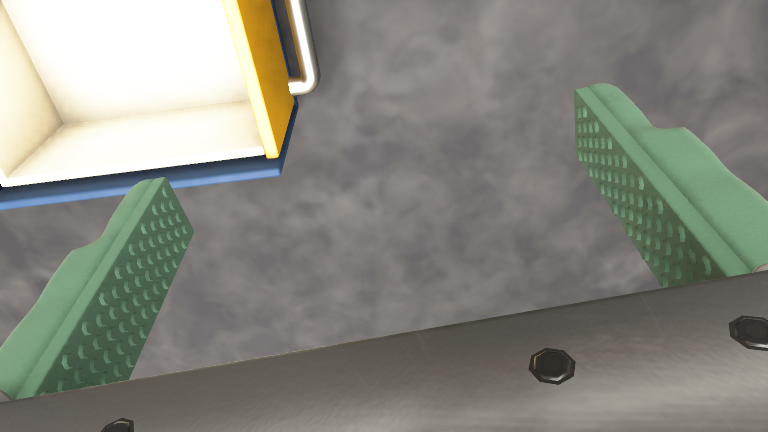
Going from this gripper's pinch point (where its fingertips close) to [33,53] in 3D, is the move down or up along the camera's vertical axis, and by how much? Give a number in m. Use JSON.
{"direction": "up", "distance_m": 0.095}

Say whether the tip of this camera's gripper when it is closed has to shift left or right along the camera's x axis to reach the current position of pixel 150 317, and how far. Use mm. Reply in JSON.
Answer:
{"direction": "left", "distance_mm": 52}

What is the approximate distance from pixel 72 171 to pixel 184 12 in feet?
0.403

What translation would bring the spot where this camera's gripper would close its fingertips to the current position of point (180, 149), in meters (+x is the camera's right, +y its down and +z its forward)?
(-0.122, -0.027, 0.187)

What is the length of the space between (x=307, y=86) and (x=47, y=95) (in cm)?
19.5

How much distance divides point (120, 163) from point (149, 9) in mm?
104

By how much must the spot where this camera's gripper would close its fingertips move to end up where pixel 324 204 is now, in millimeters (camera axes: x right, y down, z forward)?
(-46, 4, 305)

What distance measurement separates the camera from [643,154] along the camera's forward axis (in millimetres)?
110

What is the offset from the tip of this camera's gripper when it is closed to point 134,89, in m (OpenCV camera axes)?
(-0.171, -0.075, 0.234)

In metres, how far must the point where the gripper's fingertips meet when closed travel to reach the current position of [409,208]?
0.310

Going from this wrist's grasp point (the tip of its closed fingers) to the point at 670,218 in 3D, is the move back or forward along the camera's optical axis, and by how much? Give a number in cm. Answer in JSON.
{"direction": "back", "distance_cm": 5.6}

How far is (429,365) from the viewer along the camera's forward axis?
0.062 m

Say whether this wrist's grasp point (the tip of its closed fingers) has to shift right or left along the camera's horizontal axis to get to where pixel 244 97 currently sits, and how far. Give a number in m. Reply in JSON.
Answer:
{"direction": "left", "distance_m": 0.095}

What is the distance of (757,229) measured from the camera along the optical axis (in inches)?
3.36

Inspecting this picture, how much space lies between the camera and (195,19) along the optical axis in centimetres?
36.0

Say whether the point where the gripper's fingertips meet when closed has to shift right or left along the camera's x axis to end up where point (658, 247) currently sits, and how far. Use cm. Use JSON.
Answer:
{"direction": "right", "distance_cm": 5.6}

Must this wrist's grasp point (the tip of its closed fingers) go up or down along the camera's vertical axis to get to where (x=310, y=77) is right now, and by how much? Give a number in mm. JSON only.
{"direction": "up", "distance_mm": 70}

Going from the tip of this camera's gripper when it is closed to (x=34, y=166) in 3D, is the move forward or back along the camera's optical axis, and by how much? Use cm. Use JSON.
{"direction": "forward", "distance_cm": 19.4}

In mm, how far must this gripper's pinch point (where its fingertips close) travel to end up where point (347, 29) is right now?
251

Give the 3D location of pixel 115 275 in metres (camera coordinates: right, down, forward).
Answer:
(-0.059, 0.013, 0.121)
